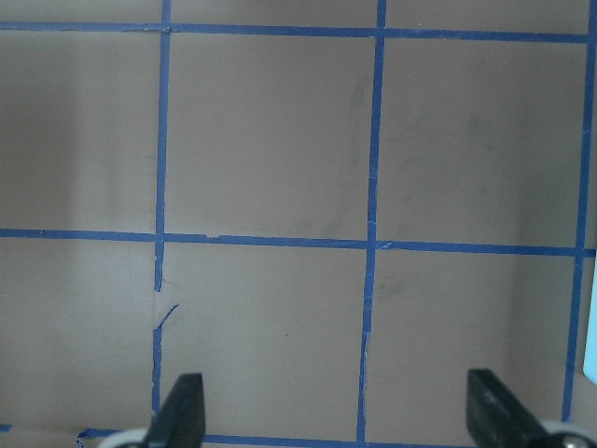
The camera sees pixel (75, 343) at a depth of 0.513 metres.
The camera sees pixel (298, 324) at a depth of 0.506 metres.
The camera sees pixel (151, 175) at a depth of 0.498 metres.
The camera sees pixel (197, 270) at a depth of 0.504 metres.
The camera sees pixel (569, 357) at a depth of 0.500 metres.
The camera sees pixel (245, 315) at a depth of 0.506 metres.
